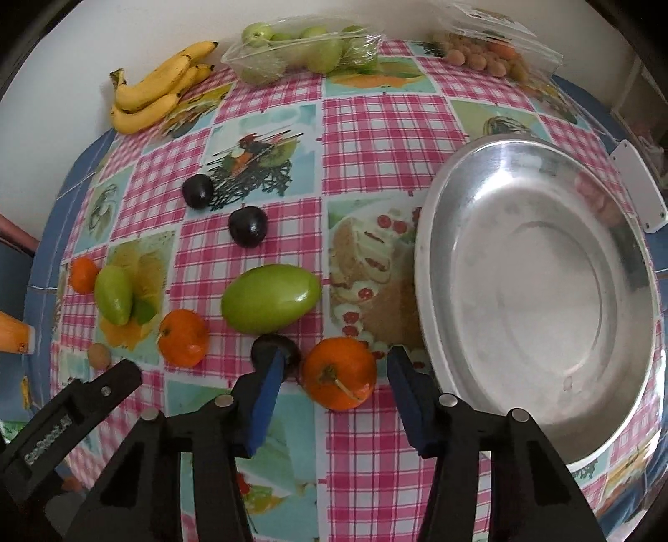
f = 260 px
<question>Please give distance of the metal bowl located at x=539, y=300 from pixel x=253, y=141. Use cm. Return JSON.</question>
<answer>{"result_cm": 26.8}</answer>
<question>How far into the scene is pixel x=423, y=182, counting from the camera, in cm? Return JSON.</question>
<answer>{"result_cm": 16.6}</answer>
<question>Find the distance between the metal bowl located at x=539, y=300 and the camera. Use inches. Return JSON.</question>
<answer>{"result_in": 5.2}</answer>
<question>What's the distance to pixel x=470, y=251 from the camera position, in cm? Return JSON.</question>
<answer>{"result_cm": 14.6}</answer>
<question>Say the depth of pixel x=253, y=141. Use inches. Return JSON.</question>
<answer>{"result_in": 8.0}</answer>
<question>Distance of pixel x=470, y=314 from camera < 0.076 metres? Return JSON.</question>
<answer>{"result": false}</answer>
